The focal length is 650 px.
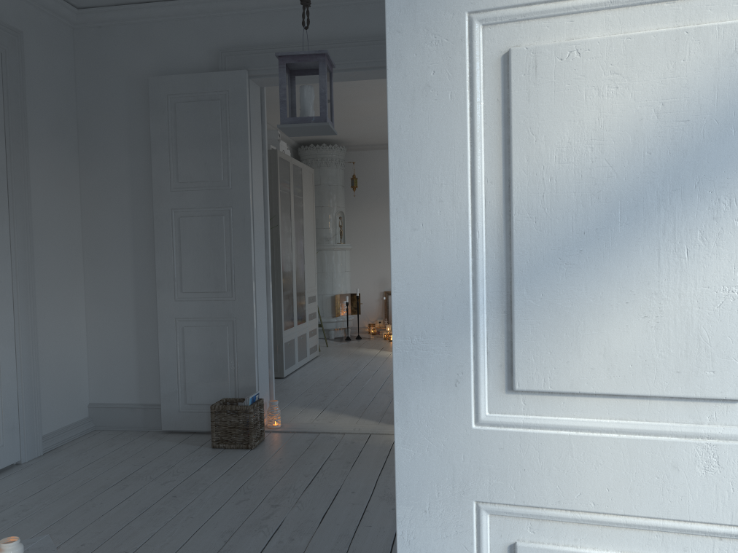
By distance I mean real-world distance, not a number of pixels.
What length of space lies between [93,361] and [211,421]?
112 centimetres

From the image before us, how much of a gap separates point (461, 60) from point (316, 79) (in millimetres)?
1952

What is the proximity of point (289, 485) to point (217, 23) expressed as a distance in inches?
115

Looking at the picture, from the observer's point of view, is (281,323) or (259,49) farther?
(281,323)

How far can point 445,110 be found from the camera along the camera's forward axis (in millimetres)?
954

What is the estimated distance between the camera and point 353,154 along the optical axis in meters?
9.76

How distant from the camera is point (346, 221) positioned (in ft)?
32.2

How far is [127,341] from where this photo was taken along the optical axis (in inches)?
173

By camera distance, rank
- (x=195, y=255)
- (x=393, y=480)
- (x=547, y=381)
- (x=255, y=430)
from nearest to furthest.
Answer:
(x=547, y=381)
(x=393, y=480)
(x=255, y=430)
(x=195, y=255)

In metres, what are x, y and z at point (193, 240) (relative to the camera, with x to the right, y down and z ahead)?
(-1.14, -0.23, 4.21)

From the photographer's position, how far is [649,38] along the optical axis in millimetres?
867

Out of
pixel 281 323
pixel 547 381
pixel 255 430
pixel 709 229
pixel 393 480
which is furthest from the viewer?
pixel 281 323

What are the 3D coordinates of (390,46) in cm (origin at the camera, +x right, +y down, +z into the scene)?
(3, -35, 98)

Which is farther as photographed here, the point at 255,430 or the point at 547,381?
the point at 255,430

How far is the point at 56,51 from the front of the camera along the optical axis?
13.8 ft

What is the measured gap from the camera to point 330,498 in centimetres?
305

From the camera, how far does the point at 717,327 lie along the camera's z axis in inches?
33.5

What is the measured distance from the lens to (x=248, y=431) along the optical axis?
4001 mm

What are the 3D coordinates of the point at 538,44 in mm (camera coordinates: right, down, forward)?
(239, -328, 917)

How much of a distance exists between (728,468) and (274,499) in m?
2.52

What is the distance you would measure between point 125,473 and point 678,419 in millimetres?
3258

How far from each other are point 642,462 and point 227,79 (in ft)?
12.5
